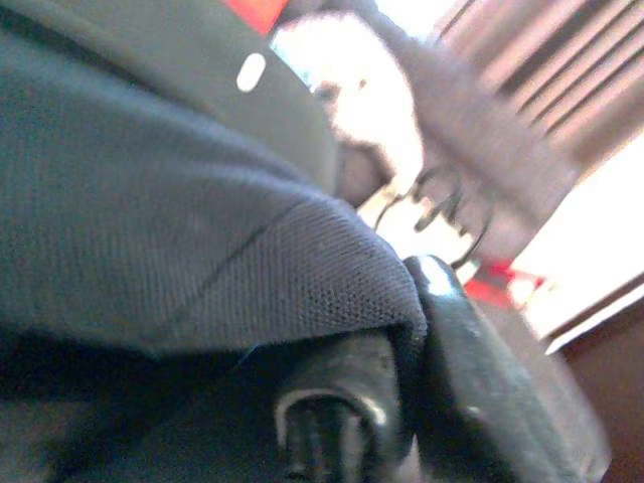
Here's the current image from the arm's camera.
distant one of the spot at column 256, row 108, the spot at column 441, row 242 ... The spot at column 441, row 242.
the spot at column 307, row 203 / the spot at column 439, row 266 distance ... 3.6 centimetres.
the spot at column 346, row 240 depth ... 6.1 centimetres.
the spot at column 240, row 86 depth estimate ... 41.1 centimetres.
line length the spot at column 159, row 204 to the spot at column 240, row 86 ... 38.5 centimetres.
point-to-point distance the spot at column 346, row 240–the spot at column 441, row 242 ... 89.6 centimetres.
